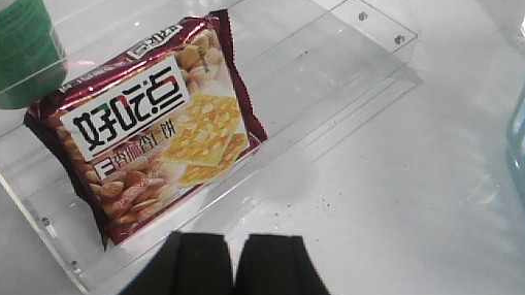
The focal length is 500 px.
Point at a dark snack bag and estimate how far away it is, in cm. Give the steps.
Location: (155, 126)
Endpoints: (70, 177), (236, 73)
Span in the image = √((236 − 70)² + (177 − 73)²) = 196 px
Physical span ≈ 13.4 cm
Depth = focal length × physical span / span in the image = 500 × 13.4 / 196 = 34.2 cm
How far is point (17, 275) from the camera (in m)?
0.37
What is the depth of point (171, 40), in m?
0.33
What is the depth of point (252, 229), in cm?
38.5
